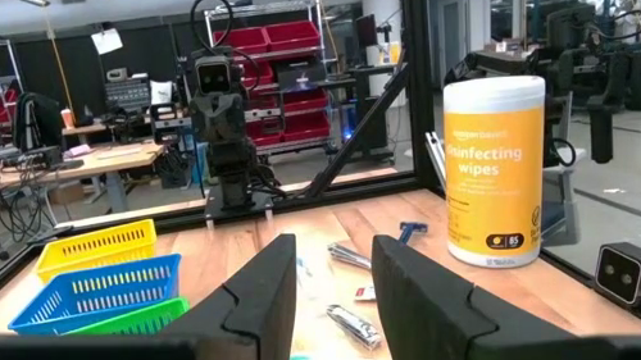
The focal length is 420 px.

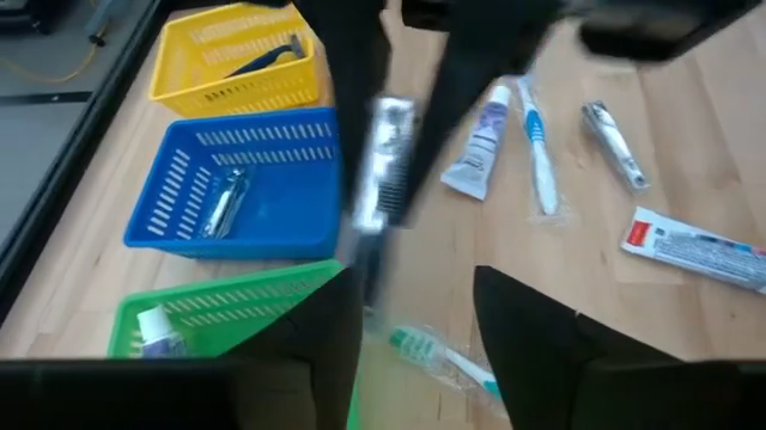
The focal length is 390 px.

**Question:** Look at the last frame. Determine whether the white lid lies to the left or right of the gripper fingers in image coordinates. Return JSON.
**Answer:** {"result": "left"}

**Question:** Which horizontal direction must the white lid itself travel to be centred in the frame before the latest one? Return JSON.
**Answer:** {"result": "left"}

